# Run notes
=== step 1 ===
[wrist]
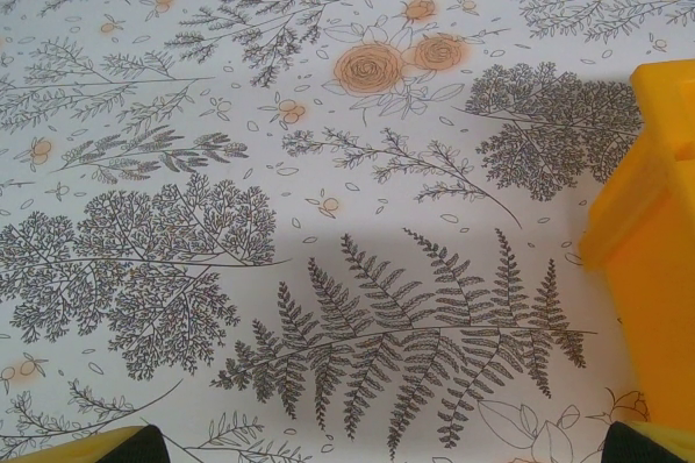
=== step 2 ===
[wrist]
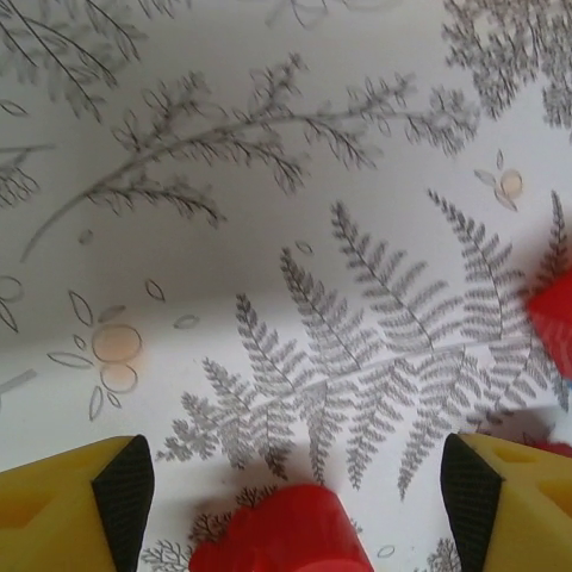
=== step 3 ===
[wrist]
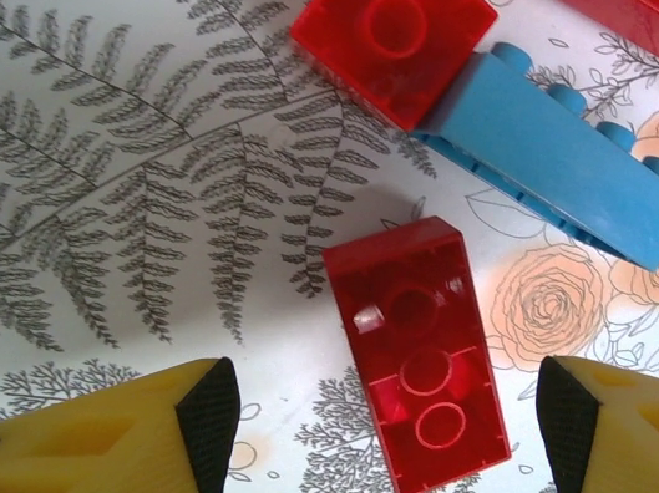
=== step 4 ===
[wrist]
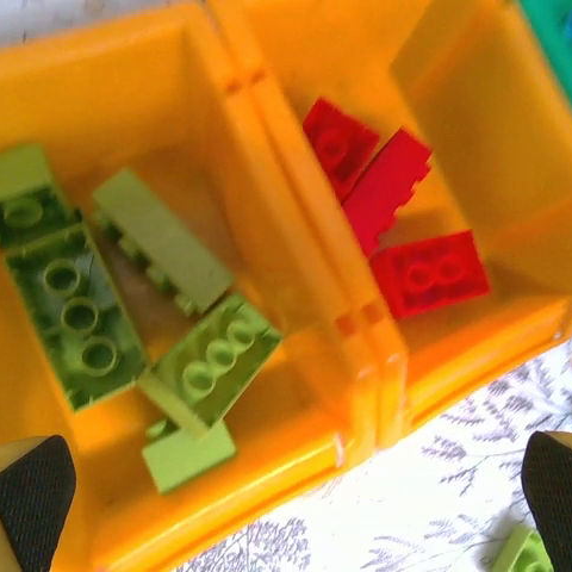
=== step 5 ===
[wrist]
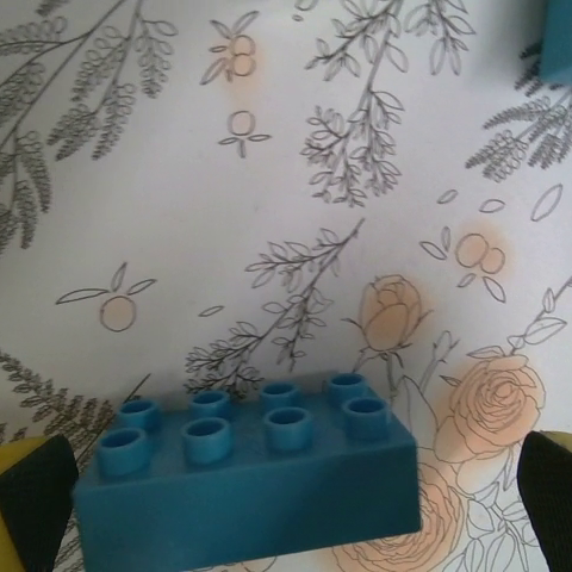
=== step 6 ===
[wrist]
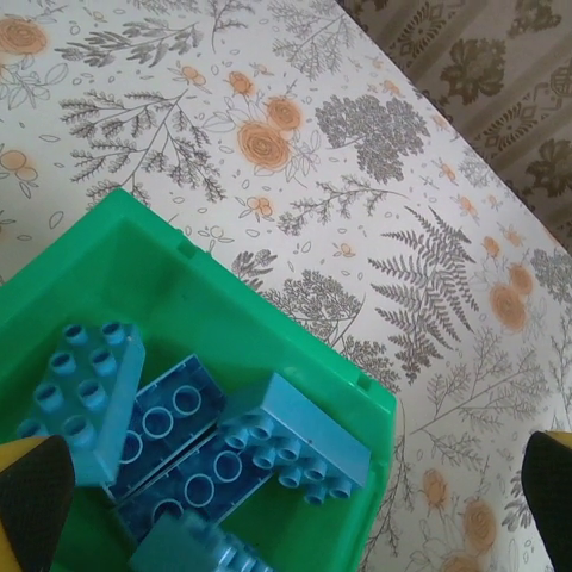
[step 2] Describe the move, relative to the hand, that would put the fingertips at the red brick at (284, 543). About 0.3 cm to the left, 4.8 cm down and 1.4 cm forward.
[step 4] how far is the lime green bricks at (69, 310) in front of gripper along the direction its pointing 8.1 cm or so.
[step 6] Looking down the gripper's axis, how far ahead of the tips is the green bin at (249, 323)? 8.9 cm from the fingertips.
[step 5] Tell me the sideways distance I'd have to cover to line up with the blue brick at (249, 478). Something like 0.9 cm to the left.
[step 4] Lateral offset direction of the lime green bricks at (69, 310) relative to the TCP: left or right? left
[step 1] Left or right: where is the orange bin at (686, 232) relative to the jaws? Right!
